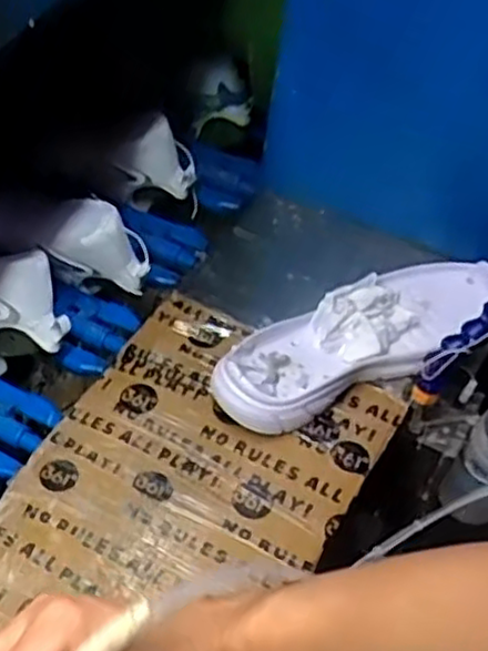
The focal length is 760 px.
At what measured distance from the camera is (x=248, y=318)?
74.9 centimetres

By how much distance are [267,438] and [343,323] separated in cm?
13.4

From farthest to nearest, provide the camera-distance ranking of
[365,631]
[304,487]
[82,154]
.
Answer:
[82,154], [304,487], [365,631]

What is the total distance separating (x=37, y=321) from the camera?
69.9 cm

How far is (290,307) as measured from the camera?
77.7cm

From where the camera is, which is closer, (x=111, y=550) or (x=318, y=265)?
(x=111, y=550)

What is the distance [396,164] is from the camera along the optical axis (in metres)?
1.038

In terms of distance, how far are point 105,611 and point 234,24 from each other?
709 mm

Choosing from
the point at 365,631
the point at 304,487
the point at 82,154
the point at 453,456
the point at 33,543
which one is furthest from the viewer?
the point at 82,154

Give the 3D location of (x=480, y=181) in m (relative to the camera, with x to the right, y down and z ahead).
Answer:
(0.296, -0.174, 1.077)

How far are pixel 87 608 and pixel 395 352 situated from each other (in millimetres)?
470

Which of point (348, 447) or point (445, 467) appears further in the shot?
point (445, 467)

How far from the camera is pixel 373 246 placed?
84.3 cm

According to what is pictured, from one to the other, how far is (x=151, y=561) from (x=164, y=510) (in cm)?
4.7

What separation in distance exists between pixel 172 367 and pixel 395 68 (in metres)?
0.427

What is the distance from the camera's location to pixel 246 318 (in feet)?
2.463

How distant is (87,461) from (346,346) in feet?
0.852

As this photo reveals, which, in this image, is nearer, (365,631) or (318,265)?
(365,631)

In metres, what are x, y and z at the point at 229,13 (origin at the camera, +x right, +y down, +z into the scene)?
(-0.022, -0.317, 0.866)

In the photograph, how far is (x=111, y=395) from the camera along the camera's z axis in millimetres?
675

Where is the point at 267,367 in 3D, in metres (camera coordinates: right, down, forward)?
(0.019, 0.040, 0.679)

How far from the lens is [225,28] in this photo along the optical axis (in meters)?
0.890

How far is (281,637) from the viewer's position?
0.366 meters
